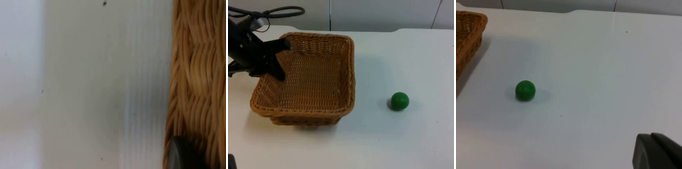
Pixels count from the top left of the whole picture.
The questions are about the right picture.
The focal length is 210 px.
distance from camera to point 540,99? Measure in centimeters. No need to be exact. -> around 48 cm
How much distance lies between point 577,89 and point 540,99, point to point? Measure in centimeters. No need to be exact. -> around 9 cm
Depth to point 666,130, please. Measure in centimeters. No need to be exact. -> around 44 cm
